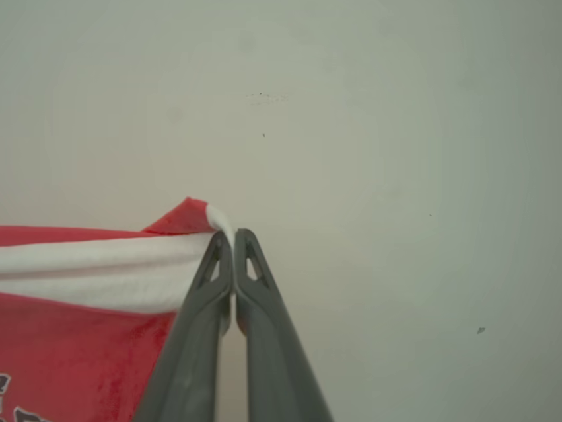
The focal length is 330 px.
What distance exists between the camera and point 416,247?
12.48 inches

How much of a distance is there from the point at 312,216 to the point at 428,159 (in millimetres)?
112

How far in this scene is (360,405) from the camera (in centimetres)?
35.6

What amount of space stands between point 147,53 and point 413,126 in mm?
244

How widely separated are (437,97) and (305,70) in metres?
0.117

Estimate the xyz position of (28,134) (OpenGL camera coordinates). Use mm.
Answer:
(-241, 74, -285)

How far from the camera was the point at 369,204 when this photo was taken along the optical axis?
307mm

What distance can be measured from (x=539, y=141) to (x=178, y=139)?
1.038 feet

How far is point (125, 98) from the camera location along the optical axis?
0.287 meters

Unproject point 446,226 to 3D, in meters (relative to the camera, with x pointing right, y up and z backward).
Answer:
(0.150, -0.015, -0.313)

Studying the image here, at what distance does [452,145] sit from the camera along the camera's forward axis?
11.89 inches

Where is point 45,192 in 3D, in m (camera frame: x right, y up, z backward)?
(-0.233, 0.020, -0.295)

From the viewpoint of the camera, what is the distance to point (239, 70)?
0.292m

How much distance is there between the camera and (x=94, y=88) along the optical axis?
11.13 inches

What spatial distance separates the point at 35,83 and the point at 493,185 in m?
0.425

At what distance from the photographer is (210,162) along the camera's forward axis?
0.973 ft

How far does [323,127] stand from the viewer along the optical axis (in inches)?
11.74

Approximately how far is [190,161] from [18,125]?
0.169 metres
